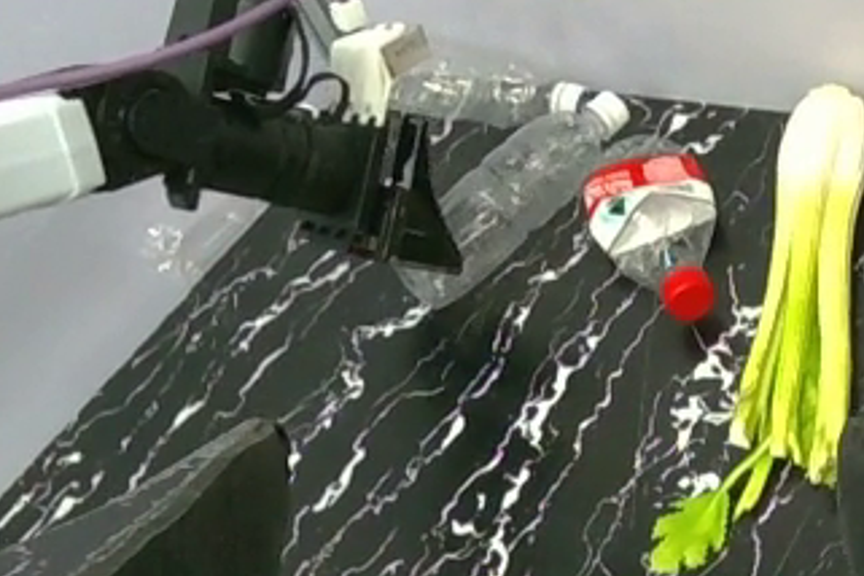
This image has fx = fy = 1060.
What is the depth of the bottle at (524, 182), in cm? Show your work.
Actual span ≈ 21.3 cm
Edges: (410, 288), (616, 97)
Span in the image = sqrt((616 - 410)^2 + (288 - 97)^2) = 281 px
Depth = focal length * actual span / span in the image = 1060 * 21.3 / 281 = 80.3 cm
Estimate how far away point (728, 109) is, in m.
0.827
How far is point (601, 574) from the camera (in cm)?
58.9
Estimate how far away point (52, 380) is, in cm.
86.5
